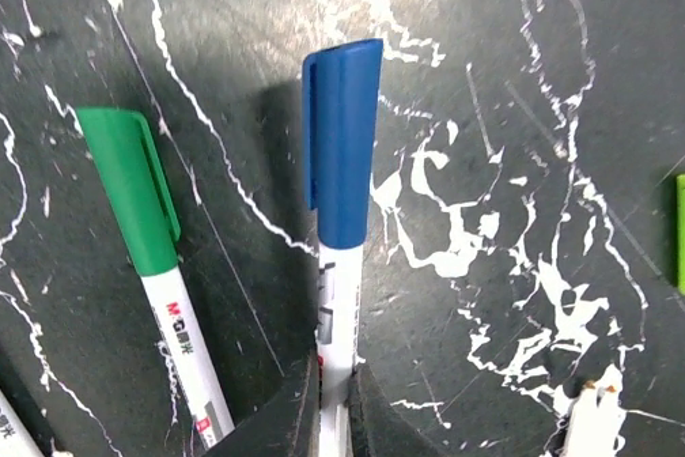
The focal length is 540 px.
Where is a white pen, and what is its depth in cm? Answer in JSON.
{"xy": [116, 135], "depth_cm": 12.2}
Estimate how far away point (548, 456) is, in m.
0.198
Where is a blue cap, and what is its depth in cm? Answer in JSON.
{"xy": [340, 75], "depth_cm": 9.4}
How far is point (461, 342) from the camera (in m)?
0.173
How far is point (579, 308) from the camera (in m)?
0.179
